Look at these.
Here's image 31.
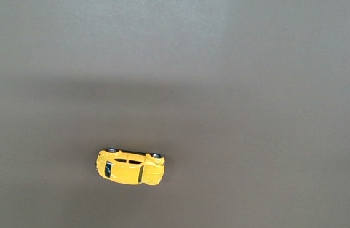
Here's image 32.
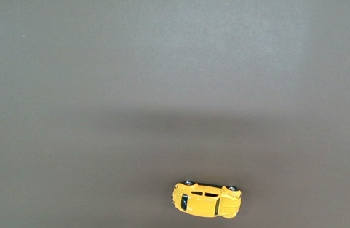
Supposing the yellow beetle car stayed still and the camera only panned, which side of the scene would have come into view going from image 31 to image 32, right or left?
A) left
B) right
A
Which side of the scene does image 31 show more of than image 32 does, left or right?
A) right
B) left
A
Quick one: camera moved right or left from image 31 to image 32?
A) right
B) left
B
